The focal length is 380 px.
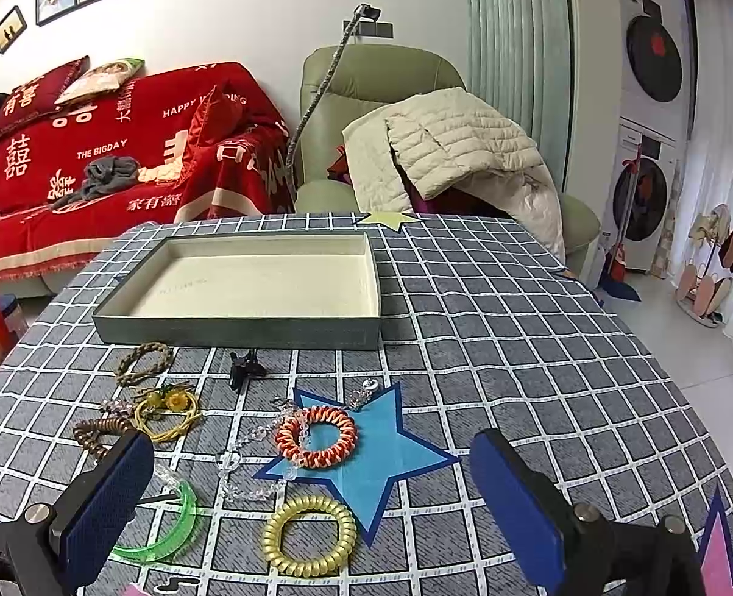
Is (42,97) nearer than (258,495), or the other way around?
(258,495)

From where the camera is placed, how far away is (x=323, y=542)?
18.3 centimetres

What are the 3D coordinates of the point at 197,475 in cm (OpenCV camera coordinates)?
(-11.1, 11.9, 21.3)

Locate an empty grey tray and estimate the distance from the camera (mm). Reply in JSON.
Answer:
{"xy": [234, 331], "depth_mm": 322}

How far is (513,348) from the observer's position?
0.354 meters

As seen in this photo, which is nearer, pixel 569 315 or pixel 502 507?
pixel 502 507

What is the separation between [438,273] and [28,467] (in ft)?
1.619

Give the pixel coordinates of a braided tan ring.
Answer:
[144, 362]

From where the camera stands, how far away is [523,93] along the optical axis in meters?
1.293

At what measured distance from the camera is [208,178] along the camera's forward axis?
103.5 centimetres

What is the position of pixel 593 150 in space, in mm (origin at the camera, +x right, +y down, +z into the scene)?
(964, -619, 1265)

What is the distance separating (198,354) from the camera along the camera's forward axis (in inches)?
12.64

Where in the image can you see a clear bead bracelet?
(253,467)

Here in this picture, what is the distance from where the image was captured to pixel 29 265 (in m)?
1.045

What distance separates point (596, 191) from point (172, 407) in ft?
5.578

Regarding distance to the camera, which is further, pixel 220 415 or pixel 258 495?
pixel 220 415

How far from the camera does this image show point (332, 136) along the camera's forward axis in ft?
4.338

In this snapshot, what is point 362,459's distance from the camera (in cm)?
23.9

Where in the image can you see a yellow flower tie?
[169,410]

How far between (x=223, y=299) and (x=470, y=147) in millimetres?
677

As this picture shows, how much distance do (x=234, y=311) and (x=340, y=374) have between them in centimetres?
14.6

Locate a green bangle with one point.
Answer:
[173,530]

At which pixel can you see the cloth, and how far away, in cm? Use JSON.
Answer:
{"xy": [502, 335], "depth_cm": 37.1}
